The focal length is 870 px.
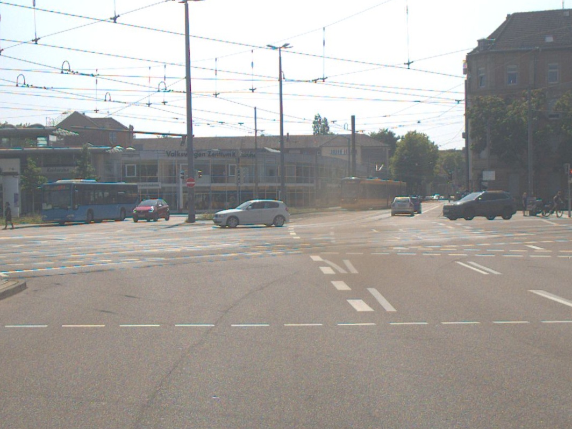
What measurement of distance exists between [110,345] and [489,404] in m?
4.32

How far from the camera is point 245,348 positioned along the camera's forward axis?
9.31 meters

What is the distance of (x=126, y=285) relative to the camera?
1569 cm

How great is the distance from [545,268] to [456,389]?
42.8 feet

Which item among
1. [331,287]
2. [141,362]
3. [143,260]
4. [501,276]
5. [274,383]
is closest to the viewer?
[274,383]

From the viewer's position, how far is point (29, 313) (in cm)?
1190

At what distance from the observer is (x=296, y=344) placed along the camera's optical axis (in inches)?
378

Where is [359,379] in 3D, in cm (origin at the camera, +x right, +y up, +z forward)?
(65, -137, 766)

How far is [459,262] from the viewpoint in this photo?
21.3 metres

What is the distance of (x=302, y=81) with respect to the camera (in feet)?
102

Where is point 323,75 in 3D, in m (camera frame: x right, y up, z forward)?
(1.38, 4.81, 31.53)

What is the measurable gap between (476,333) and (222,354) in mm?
3388

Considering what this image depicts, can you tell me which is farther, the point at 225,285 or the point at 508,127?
the point at 508,127

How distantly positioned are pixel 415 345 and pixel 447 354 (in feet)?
2.37

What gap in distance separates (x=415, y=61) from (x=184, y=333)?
809 inches

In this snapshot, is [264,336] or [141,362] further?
[264,336]

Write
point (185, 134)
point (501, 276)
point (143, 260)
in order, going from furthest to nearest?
point (185, 134) → point (143, 260) → point (501, 276)

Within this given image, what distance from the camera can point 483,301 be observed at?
45.4 feet

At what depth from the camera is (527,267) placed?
19.6m

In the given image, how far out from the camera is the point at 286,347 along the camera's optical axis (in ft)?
30.7

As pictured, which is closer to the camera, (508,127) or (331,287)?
(331,287)

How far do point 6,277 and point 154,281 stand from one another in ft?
10.8

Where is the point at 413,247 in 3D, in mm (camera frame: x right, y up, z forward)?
(3727, -925, 25716)
